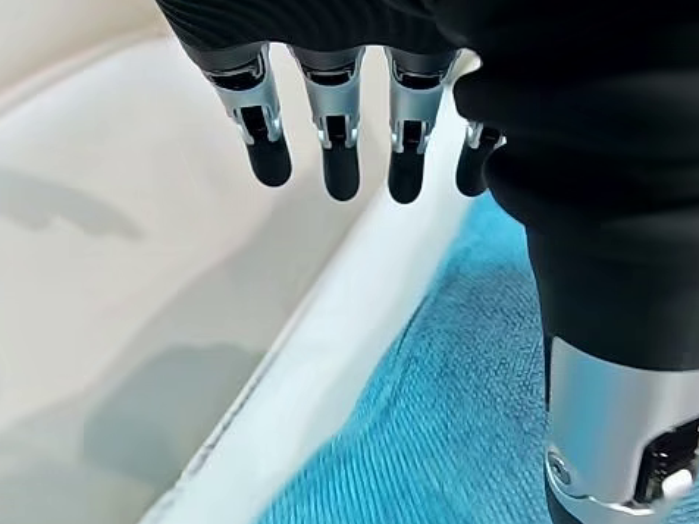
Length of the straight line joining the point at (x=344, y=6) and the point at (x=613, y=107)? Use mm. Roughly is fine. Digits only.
52
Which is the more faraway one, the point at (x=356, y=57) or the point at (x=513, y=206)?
point at (x=356, y=57)
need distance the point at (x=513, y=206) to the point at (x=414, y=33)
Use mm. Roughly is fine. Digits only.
45
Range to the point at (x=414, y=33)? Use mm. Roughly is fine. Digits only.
87
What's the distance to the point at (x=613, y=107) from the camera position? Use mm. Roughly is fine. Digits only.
44
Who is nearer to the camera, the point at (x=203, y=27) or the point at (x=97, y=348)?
point at (x=203, y=27)
